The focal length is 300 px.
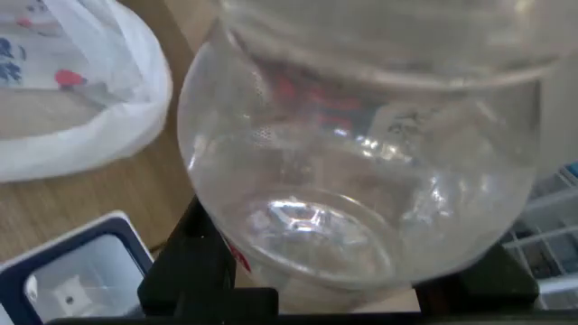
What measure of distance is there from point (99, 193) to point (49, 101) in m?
0.122

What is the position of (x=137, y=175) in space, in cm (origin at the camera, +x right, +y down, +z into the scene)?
(-19.7, 1.9, 38.5)

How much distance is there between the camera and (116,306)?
0.811 ft

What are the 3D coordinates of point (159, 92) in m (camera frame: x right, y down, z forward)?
(-0.149, -0.080, 0.340)

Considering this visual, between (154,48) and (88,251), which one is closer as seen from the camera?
(88,251)

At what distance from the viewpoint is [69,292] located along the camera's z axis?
0.229 meters

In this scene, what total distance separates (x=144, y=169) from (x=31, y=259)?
0.616ft

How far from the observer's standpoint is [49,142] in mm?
249

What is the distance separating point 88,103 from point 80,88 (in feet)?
0.075

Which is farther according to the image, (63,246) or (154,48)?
(154,48)

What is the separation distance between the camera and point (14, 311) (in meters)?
0.198

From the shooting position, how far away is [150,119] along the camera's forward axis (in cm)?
33.9

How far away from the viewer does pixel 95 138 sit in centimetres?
28.0

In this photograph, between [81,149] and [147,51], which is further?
[147,51]

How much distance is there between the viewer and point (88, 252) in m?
0.248

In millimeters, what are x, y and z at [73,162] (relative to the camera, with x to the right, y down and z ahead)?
(-204, 1, 278)

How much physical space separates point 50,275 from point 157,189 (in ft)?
0.599

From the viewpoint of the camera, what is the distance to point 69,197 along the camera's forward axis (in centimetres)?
31.1

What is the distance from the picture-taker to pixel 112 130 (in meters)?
0.295

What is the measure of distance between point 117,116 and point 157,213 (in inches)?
5.68

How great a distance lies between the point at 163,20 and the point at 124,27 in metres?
0.253
